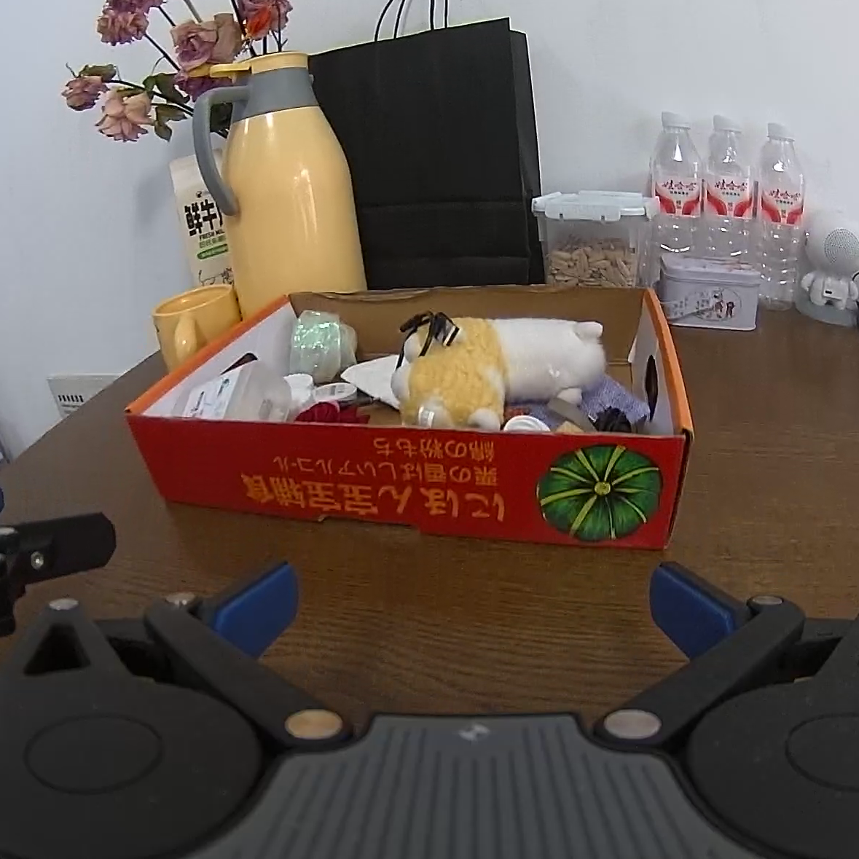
(1) How wide is the green pumpkin emblem located at [598, 492] from the gripper's point of view?
Solution: 5.8 centimeters.
(2) how far the box located at [428, 479] from the plush toy located at [452, 383]
Solution: 4.8 centimeters.
(3) How far away from the viewer does the green pumpkin emblem located at [598, 492] sit?
Solution: 24.5 centimeters.
